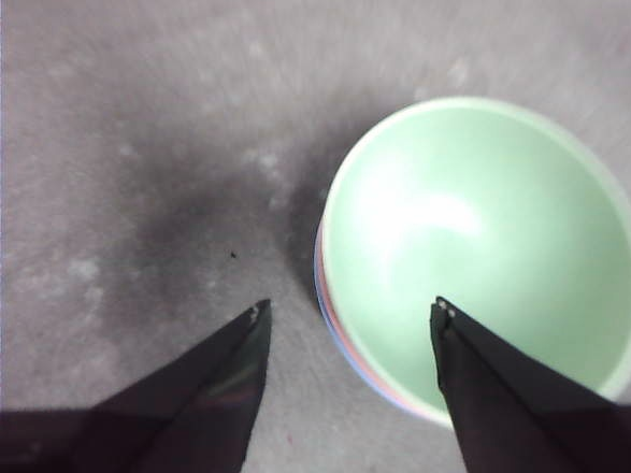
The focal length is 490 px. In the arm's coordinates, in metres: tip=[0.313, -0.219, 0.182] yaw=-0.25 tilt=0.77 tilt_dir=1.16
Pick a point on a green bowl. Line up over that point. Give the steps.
Green bowl: pixel (484, 248)
Going straight down, the gripper lands at: (310, 371)
Gap right in the image ≈ 0.103 m
Gap up in the image ≈ 0.072 m
Image right, in the arm's axes = (cos(yaw), sin(yaw)) = (cos(-0.25), sin(-0.25)) = (0.969, -0.247)
Image up, in the arm's axes = (-sin(yaw), cos(yaw)) = (0.247, 0.969)
Move = gap right · image right + gap up · image up = 0.103 · (0.969, -0.247) + 0.072 · (0.247, 0.969) = (0.118, 0.044) m
New position = tip + move = (0.313, -0.219) + (0.118, 0.044) = (0.431, -0.175) m
Distance to move = √(0.118² + 0.044²) = 0.126 m
Lined up to begin with (within 0.02 m)? 0.126 ≥ 0.02, so no
